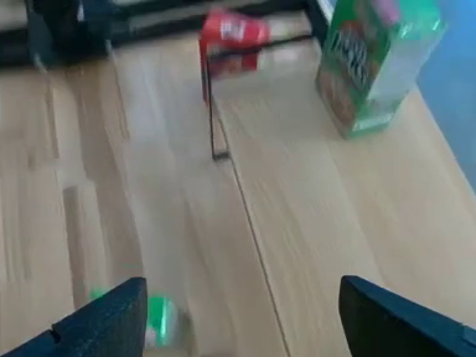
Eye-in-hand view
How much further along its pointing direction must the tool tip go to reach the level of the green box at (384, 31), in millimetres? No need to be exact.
201 mm
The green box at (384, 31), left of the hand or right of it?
right
